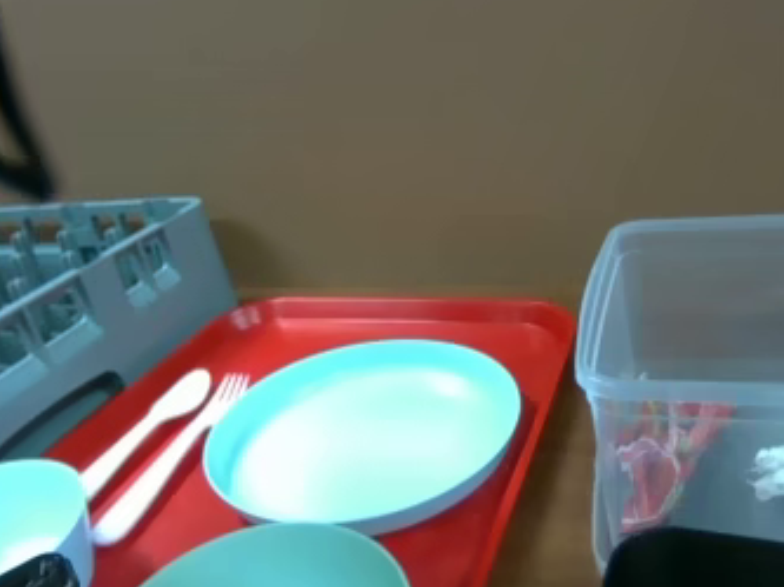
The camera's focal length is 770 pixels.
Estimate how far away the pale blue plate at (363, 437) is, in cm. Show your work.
Real size ≈ 17.9 cm
Edge pixels: (209, 478), (520, 401)
Apparent size = √((520 − 209)² + (478 − 401)²) = 320 px
Depth = focal length × real size ÷ apparent size = 770 × 17.9 ÷ 320 = 43.1 cm
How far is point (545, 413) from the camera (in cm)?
43.6
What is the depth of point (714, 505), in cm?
30.9
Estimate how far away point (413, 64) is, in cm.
58.2
